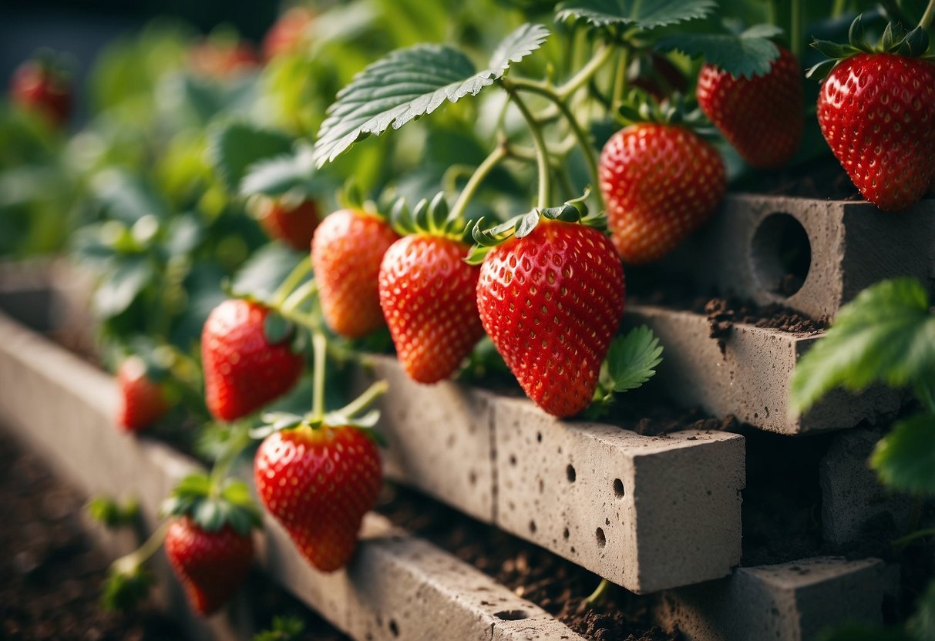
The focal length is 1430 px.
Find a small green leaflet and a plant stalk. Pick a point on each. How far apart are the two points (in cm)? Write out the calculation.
Small green leaflet: pixel (412, 88), depth ≈ 32.1 cm
Plant stalk: pixel (536, 143), depth ≈ 33.2 cm
Offset in the image plane ≈ 3.0 cm
Depth offset = 33.2 - 32.1 = 1.1 cm
Straight-line distance = sqrt(offset in the image plane^2 + depth offset^2) = sqrt(3.0^2 + 1.1^2) = 3.2 cm
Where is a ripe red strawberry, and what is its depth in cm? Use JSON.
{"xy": [553, 310], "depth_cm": 30.1}
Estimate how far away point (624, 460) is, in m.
0.297
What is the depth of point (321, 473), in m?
0.342
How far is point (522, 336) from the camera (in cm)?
30.6
